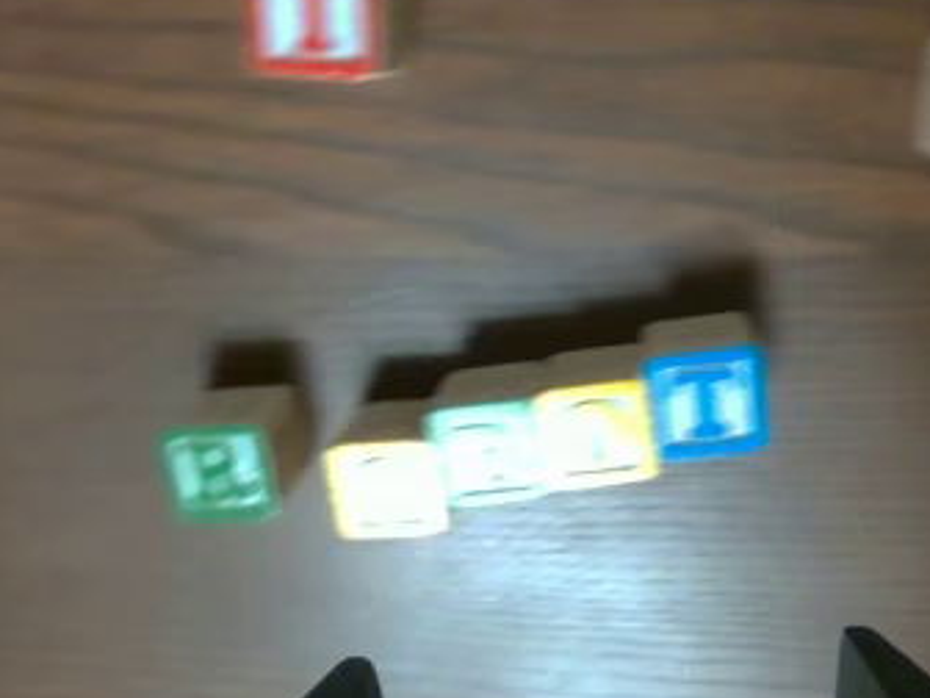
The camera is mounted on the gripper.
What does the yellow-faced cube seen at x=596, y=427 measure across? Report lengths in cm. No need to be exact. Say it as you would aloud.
Three centimetres.
